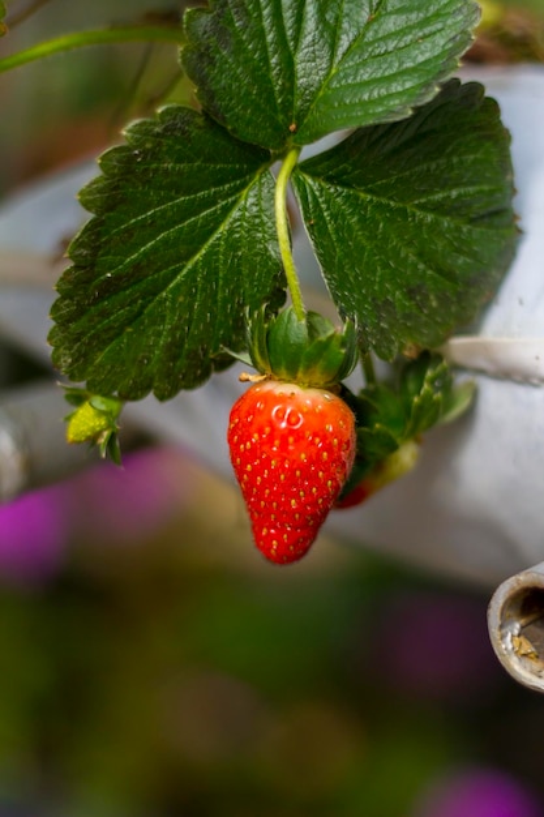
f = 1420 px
Input: how long is the green calyx located at [303, 349] actually, not in the image
(A) 0.09 m
(B) 0.05 m
(C) 0.02 m
Output: C
Input: From this photo, how wide is the green leaf located at [167, 260]?
(A) 0.25 m
(B) 0.13 m
(C) 0.06 m
Output: C
Input: Please estimate the real-world length of the strawberry stem located at [286, 231], taking its longest visible dimension.
(A) 0.04 m
(B) 0.05 m
Output: A
